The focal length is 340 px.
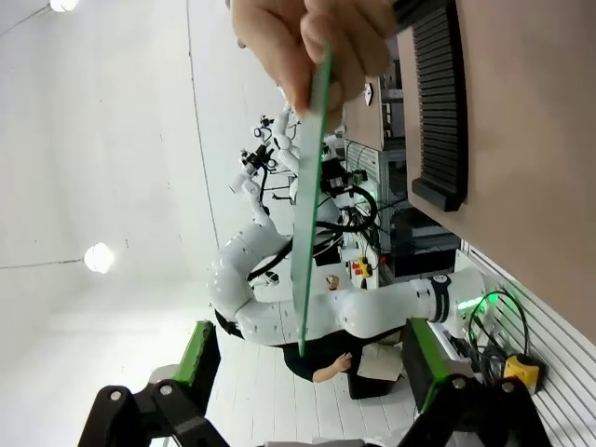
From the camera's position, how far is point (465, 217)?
2.019ft

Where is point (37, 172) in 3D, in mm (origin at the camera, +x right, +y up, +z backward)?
(-4491, 1005, -4459)

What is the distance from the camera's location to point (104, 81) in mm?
4232

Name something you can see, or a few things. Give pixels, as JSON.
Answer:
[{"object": "PCB", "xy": [307, 214]}]

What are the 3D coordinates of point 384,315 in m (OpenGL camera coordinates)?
(0.206, -0.203, -0.779)

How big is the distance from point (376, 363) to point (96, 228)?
5.027 m

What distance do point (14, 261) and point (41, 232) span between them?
2.645 feet

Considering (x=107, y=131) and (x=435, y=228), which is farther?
(x=107, y=131)

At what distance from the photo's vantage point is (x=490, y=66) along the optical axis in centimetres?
43.3

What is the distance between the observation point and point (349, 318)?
782mm

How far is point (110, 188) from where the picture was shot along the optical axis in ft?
16.125

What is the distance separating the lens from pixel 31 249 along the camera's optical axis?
14.842ft

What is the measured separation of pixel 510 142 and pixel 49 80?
6100mm

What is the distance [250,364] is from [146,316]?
2161mm

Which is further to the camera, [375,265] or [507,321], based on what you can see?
[375,265]

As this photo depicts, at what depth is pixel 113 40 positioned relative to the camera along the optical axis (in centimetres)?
399.1

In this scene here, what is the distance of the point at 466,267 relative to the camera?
2.798 ft

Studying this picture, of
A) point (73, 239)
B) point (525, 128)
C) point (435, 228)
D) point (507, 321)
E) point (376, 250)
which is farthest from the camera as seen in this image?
point (73, 239)
